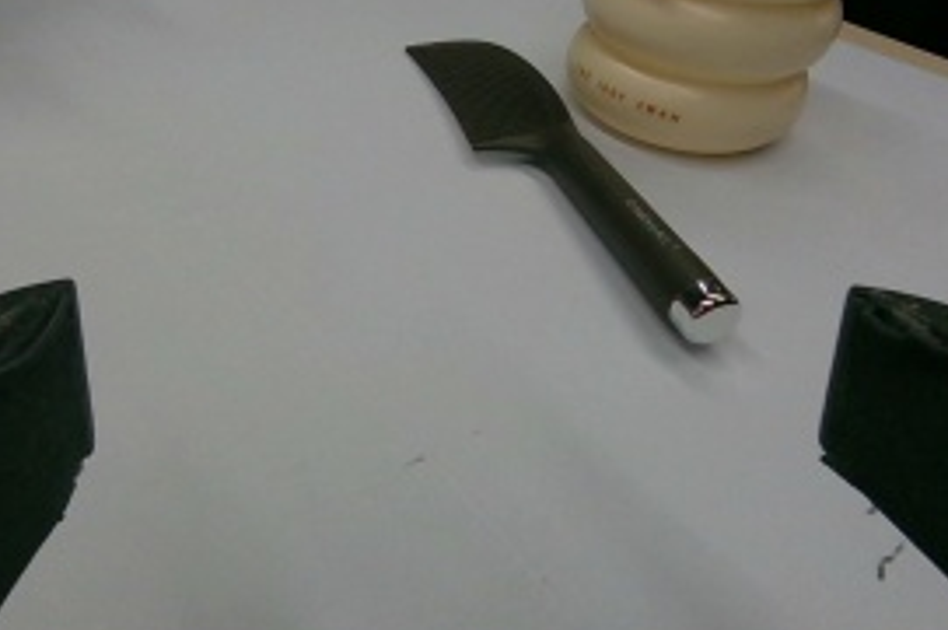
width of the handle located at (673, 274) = 1.9cm
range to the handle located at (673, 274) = 22.7cm
